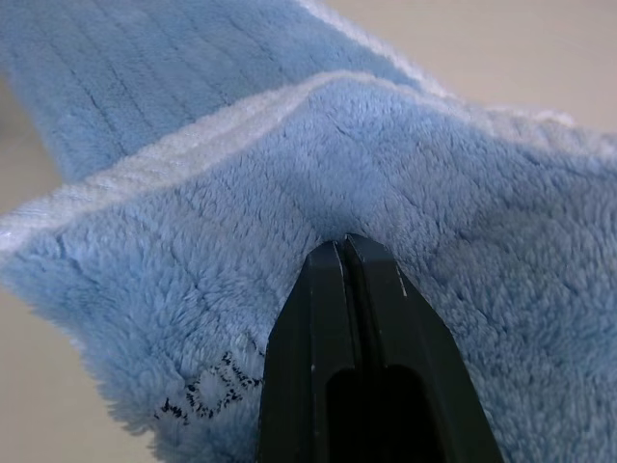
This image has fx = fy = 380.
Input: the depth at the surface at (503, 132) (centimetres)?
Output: 10.2 centimetres from the camera.
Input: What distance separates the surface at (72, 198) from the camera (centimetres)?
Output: It's about 9.6 centimetres away.
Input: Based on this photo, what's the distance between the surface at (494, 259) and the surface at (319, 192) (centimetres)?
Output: Looks like 4.5 centimetres.
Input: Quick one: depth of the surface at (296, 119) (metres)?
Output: Depth: 0.115 metres.
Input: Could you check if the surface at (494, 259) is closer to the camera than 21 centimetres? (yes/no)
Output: yes
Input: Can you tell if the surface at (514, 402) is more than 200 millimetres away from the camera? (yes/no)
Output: no
